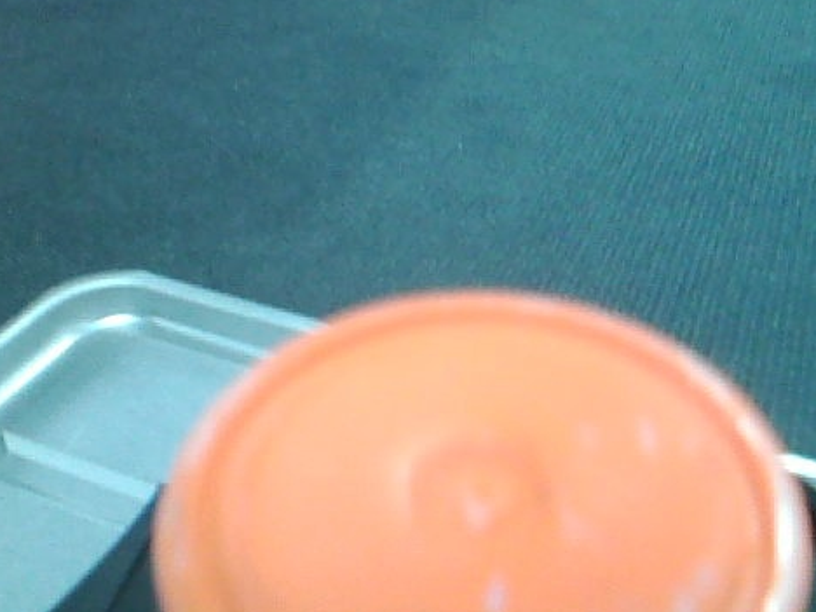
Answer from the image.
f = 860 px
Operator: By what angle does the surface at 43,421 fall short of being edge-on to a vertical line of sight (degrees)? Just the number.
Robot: 89
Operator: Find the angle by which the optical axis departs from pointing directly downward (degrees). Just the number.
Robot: 51
